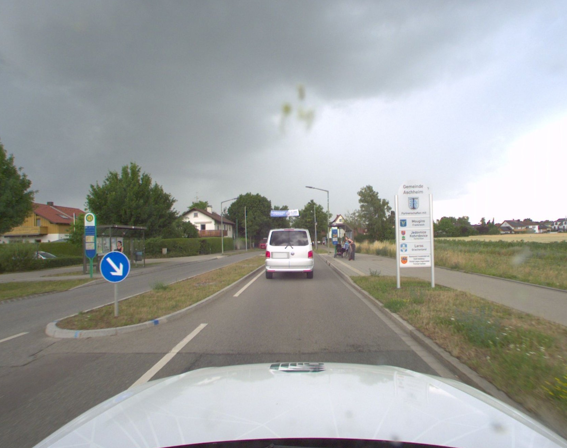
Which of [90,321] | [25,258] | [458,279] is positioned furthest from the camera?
[25,258]

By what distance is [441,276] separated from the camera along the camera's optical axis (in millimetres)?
11855

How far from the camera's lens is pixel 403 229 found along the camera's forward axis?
9.09 m

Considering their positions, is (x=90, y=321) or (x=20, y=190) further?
(x=20, y=190)

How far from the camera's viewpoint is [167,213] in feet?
78.1

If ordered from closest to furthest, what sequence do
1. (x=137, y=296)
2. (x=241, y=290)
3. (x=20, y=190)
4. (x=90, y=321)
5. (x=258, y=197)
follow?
(x=90, y=321), (x=137, y=296), (x=241, y=290), (x=20, y=190), (x=258, y=197)

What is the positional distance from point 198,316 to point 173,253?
31.5m

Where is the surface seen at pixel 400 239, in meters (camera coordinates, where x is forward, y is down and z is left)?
(9.05, 0.44, -3.27)

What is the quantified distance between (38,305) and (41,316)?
220 centimetres

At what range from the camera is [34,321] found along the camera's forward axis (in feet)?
22.2

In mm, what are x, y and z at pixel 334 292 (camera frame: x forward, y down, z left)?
(9251, 1932, -1471)

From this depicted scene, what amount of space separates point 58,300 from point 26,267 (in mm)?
14715

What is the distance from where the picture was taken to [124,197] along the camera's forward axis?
2272 centimetres

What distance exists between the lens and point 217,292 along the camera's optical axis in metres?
9.05

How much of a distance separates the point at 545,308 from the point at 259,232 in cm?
5131

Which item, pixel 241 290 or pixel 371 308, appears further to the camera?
pixel 241 290

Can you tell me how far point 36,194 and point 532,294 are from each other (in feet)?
60.0

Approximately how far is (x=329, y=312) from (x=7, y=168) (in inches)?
561

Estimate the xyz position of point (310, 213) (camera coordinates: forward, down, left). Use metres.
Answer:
(55.00, -1.62, -4.64)

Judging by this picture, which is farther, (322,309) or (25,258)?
(25,258)

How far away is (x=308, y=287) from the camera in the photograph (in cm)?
1037

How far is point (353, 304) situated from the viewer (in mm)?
7474

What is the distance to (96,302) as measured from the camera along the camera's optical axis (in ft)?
28.7
